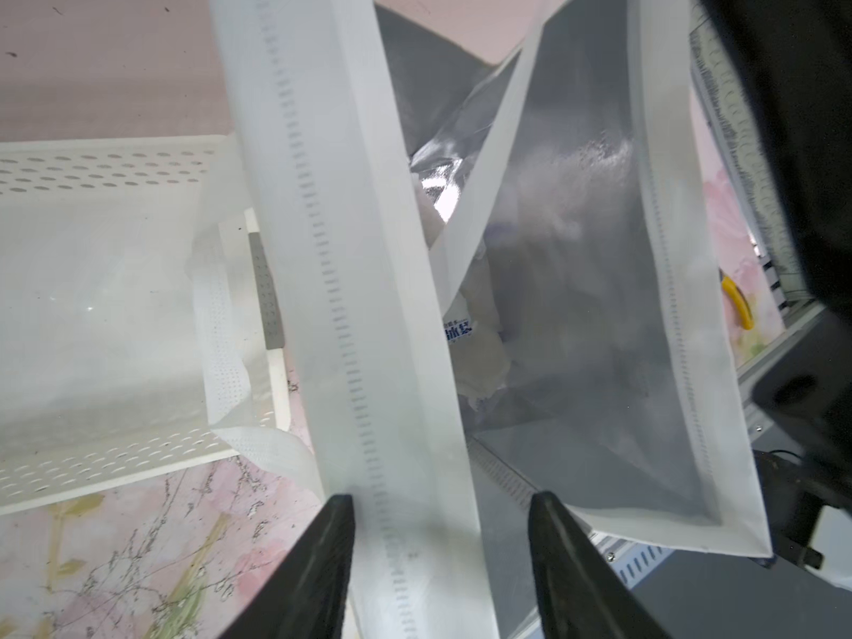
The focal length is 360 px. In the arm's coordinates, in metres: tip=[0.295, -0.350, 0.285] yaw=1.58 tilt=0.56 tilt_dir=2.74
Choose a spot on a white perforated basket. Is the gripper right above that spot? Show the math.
White perforated basket: pixel (70, 380)
Spot straight below the gripper: (442, 514)
Offset right in the image: about -0.255 m
Offset up in the image: about 0.006 m
Image right, in the arm's axes = (cos(yaw), sin(yaw)) = (cos(1.58), sin(1.58)) = (-0.009, 1.000)
Image up, in the arm's axes = (-sin(yaw), cos(yaw)) = (-1.000, -0.009)
Move = offset right * image right + offset up * image up = -0.255 * (-0.009, 1.000) + 0.006 * (-1.000, -0.009) = (-0.004, -0.255) m
Target = tip + move = (0.295, -0.350) + (-0.004, -0.255) = (0.291, -0.605) m
Length of the move = sqrt((-0.004)^2 + (-0.255)^2) = 0.255 m
Lined up (within 0.02 m)? 0.255 >= 0.02, so no
